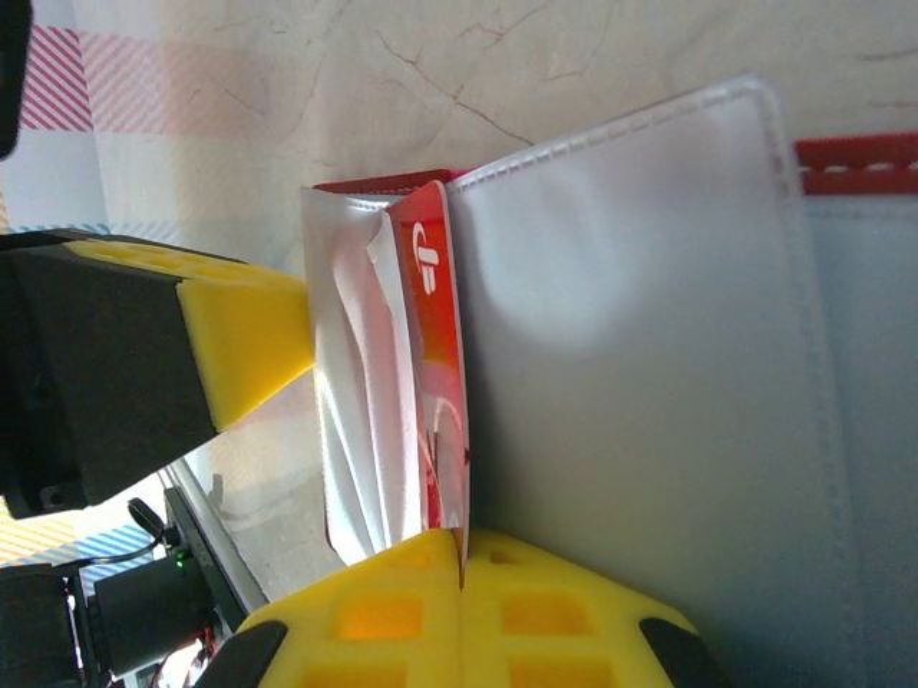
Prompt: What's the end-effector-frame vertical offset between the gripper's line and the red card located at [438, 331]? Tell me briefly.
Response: Just 3.4 centimetres up.

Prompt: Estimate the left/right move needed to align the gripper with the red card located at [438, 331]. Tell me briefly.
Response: From here, 0.4 centimetres to the left.

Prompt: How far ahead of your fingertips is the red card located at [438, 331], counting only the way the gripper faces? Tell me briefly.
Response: The red card located at [438, 331]: 1.6 centimetres.

